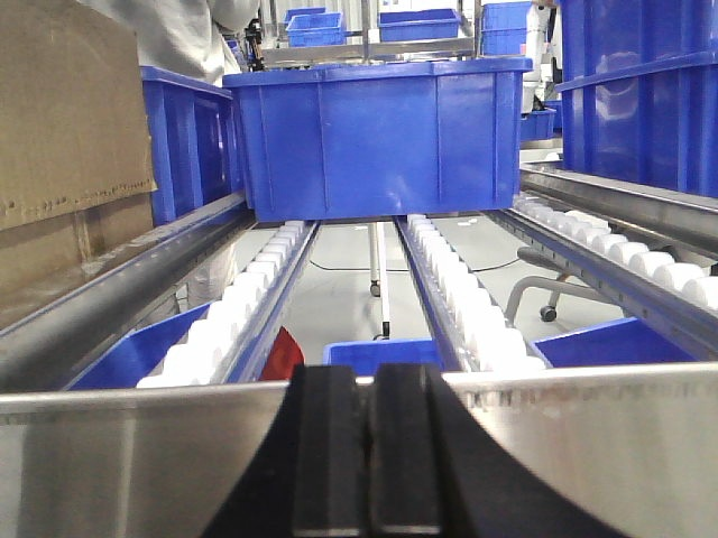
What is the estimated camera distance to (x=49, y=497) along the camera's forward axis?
7.30 inches

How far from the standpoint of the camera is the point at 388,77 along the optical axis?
64.1cm

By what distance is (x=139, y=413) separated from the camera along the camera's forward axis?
0.19m

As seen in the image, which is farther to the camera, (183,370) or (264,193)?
(264,193)

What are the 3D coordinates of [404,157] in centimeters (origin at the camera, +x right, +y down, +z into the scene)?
(5.6, -11.4, 67.9)

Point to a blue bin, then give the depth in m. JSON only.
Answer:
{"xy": [381, 135], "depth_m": 0.668}

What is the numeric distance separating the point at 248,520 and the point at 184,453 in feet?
0.42

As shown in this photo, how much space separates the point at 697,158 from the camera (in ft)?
2.12

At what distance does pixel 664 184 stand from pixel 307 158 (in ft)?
1.43

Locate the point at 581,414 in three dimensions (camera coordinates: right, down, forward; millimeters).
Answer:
(75, 55, 188)

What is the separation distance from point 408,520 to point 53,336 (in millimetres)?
324

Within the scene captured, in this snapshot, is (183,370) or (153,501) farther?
(183,370)

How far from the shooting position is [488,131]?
0.67 m

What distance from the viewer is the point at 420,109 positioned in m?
0.66

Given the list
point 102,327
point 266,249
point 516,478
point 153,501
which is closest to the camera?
point 516,478

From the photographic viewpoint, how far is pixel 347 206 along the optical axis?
68.9cm

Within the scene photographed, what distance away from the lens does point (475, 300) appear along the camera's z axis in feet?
1.24

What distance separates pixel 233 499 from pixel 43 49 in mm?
407
